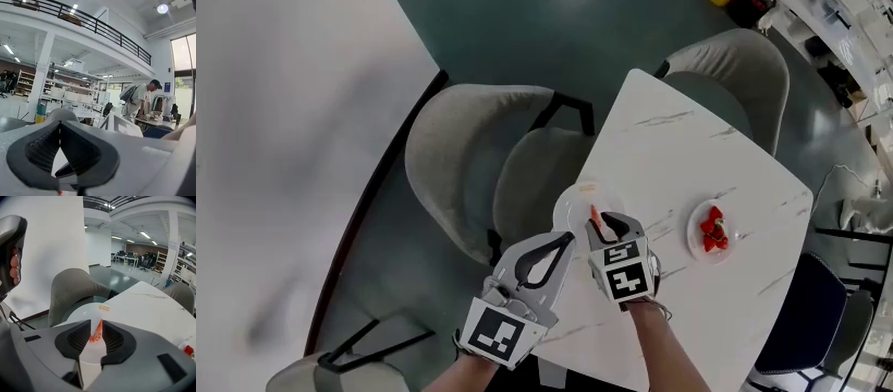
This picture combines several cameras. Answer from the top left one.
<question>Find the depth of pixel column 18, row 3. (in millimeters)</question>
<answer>About 1126 mm.</answer>
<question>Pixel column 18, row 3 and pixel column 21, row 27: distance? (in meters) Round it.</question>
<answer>About 1.10 m.</answer>
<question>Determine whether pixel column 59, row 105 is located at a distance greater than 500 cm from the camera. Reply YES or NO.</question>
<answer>NO.</answer>
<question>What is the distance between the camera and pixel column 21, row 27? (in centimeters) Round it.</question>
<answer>About 135 cm.</answer>
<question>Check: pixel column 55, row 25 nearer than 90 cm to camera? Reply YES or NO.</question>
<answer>NO.</answer>
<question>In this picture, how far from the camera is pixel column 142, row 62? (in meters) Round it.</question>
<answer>About 4.19 m.</answer>
